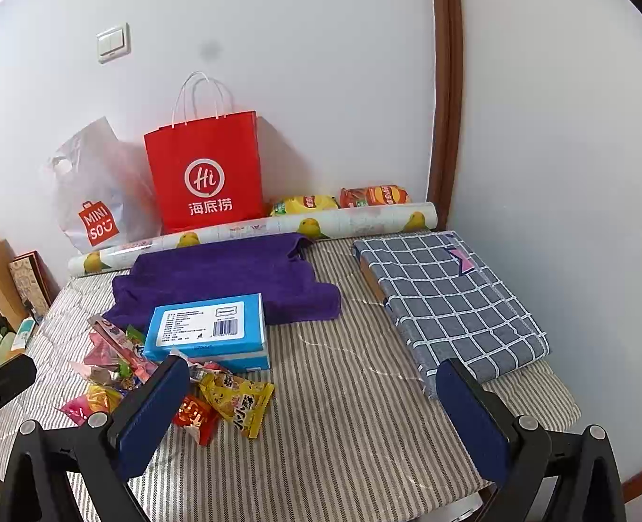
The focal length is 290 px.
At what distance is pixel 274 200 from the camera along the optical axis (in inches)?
27.48

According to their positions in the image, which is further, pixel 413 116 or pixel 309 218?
pixel 413 116

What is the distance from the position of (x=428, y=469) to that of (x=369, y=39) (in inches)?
31.11

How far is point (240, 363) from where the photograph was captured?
33.1cm

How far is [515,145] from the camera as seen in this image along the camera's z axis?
0.465m

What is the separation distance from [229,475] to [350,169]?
68.4 centimetres

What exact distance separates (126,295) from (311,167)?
505 mm

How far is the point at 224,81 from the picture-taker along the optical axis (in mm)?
534

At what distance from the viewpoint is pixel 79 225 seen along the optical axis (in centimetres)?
49.4

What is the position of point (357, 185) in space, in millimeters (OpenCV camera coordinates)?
(96, -197, 744)

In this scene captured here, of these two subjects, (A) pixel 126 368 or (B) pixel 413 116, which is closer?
(A) pixel 126 368

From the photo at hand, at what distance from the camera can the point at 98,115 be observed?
485 millimetres

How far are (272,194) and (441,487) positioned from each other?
0.684 metres

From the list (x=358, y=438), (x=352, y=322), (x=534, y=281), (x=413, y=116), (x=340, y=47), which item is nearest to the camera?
(x=358, y=438)

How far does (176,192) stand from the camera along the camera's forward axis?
54.4 centimetres

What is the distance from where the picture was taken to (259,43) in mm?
498

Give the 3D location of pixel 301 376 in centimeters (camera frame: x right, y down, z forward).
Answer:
(-2.4, 14.1, 33.8)

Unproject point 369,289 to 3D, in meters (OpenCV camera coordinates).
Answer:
(0.082, 0.048, 0.483)

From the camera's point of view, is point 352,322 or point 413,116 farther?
point 413,116

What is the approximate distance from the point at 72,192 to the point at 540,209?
0.942 metres

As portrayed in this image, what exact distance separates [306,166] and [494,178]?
0.447 meters

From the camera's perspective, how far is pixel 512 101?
43.2cm

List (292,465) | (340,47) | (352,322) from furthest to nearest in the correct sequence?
(340,47) → (352,322) → (292,465)
